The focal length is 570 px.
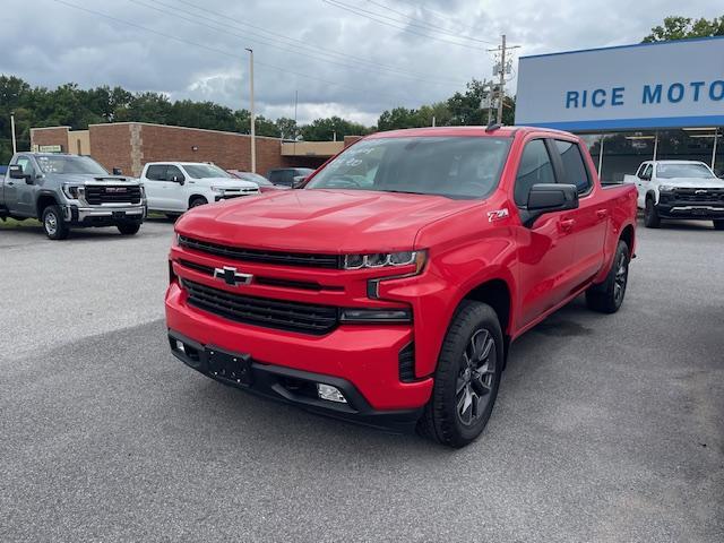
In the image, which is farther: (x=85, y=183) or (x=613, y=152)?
(x=613, y=152)

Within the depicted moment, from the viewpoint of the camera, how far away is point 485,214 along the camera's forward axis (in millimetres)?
3363

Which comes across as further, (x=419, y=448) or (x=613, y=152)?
(x=613, y=152)

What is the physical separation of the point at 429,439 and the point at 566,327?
3.06 meters

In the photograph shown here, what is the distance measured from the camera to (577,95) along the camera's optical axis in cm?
2336

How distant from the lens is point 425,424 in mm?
3094

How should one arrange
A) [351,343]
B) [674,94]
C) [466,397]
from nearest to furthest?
1. [351,343]
2. [466,397]
3. [674,94]

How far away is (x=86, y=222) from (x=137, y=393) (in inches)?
370

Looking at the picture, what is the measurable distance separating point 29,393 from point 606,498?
3.72m

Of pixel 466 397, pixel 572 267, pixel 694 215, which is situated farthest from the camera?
pixel 694 215

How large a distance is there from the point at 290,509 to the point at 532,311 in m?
2.25

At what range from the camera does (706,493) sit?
2850 mm

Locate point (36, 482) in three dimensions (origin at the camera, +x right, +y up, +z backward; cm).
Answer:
(-163, -106, -288)

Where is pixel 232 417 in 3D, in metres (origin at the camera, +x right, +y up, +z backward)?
(-0.82, -0.92, -3.62)

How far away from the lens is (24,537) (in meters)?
2.46

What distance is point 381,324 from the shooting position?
2.74 meters

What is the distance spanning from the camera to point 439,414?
300 centimetres

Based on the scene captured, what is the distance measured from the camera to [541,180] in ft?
14.3

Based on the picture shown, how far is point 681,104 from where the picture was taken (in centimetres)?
2116

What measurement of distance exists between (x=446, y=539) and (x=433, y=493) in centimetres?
35

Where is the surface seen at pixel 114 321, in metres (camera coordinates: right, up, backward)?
(-2.52, -0.51, -5.84)

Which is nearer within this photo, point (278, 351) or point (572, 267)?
point (278, 351)

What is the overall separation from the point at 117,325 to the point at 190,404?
233 centimetres
